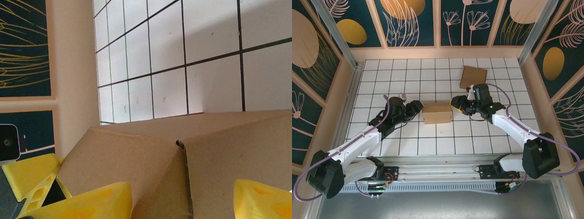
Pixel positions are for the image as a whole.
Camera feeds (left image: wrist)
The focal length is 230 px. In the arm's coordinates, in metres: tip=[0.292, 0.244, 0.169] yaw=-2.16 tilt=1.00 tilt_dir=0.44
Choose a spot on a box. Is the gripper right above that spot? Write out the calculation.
Box: pixel (252, 152)
Where the gripper would land: (201, 186)
Error right in the picture ~ -0.005 m, ignoring height (the point only appears right of the landing spot because of the viewpoint)
Error up in the picture ~ 0.007 m
Picture right, in the arm's axes = (cos(yaw), sin(yaw)) = (cos(-2.16), sin(-2.16)) = (-0.556, -0.831)
Picture up, in the arm's axes = (-sin(yaw), cos(yaw)) = (0.831, -0.556)
Move = error right * picture right + error up * picture up = -0.005 * (-0.556, -0.831) + 0.007 * (0.831, -0.556) = (0.009, 0.000) m
Target = tip + move = (0.292, 0.244) + (0.009, 0.000) = (0.301, 0.244) m
Length of the move = sqrt(0.009**2 + 0.000**2) = 0.009 m
Lined up (within 0.02 m)? 0.009 < 0.02, so yes
